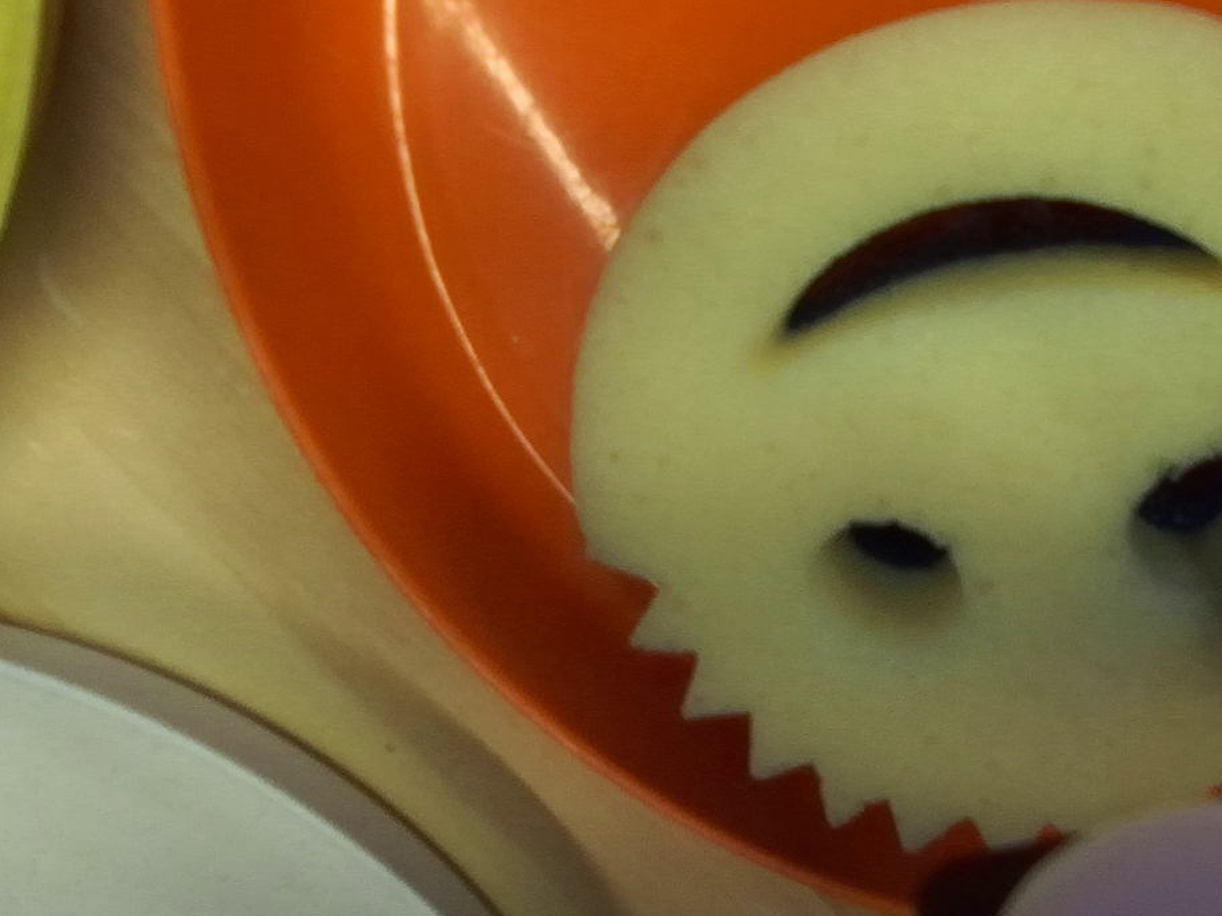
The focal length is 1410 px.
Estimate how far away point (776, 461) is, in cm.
16.4
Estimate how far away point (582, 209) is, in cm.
19.2
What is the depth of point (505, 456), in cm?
20.4
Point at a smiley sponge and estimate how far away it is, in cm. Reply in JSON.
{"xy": [1045, 224], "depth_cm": 15.4}
